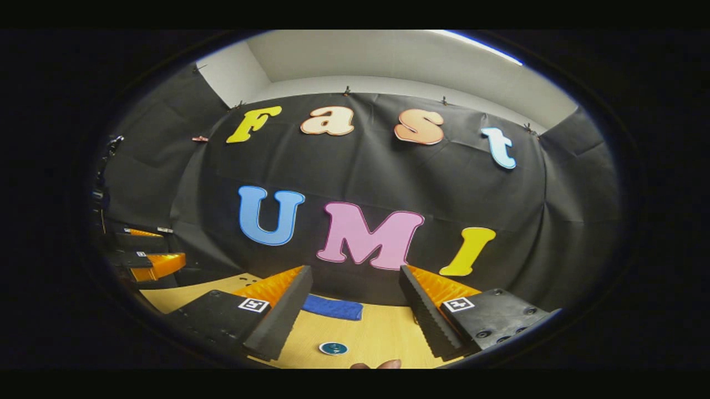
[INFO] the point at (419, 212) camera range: 594 millimetres
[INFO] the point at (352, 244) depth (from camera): 614 millimetres
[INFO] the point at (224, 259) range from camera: 655 millimetres
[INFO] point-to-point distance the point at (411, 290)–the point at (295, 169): 647 millimetres
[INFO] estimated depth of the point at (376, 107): 588 millimetres
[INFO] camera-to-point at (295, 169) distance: 625 millimetres
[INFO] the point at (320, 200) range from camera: 622 millimetres
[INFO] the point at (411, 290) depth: 105 millimetres
